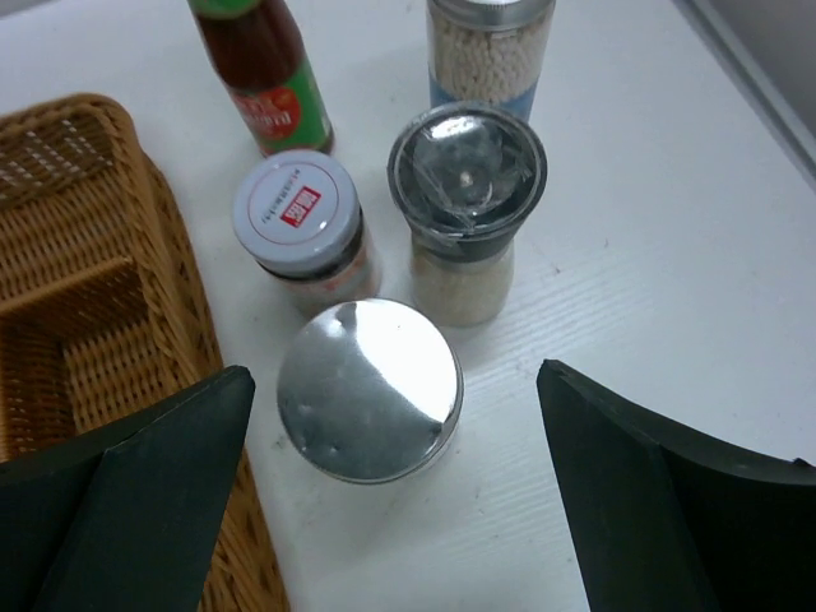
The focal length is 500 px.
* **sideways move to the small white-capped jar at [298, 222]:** Left 0.05m
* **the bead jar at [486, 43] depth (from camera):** 0.22m
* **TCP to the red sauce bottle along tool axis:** 0.19m
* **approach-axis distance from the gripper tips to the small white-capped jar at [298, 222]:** 0.10m
